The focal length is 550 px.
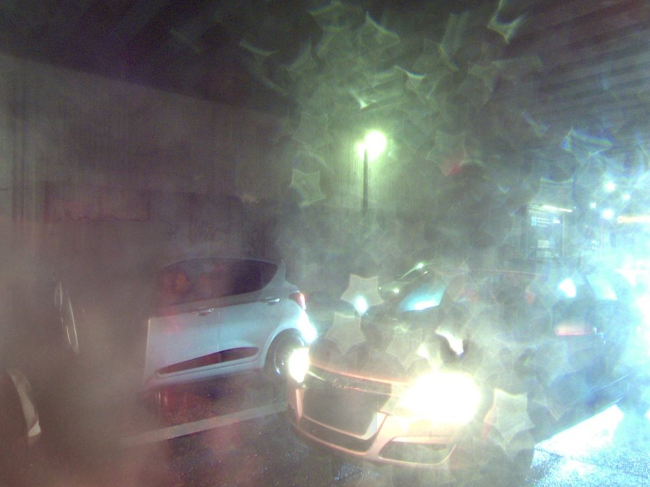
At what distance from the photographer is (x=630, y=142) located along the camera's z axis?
20.3m

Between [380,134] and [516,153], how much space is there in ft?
23.1

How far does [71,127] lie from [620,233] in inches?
743

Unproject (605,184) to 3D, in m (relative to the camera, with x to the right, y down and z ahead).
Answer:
(31.96, -6.57, 65.20)

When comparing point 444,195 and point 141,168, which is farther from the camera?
point 444,195

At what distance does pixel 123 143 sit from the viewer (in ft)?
37.3

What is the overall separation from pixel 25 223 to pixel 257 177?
5.54 metres

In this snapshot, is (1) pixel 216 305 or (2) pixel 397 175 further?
(2) pixel 397 175

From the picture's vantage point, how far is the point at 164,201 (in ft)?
39.7

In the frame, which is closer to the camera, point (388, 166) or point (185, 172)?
point (185, 172)

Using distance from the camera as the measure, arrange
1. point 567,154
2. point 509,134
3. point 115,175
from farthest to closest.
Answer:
point 567,154, point 509,134, point 115,175

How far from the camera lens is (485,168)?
2168cm

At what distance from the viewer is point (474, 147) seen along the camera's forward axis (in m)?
21.6

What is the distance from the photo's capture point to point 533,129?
58.6 ft

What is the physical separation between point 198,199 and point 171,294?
752 cm

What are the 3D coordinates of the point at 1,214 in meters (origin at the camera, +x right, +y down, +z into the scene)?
(-5.84, -0.50, 9.76)

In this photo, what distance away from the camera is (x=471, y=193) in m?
21.0

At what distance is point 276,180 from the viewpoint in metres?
14.3

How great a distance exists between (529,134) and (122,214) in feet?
44.6

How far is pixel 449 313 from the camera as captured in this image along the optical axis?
5780 mm

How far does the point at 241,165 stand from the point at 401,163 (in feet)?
20.9

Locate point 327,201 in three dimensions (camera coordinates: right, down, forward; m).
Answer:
(0.05, -1.14, 15.63)

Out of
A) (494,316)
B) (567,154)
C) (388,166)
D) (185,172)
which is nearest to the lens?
(494,316)
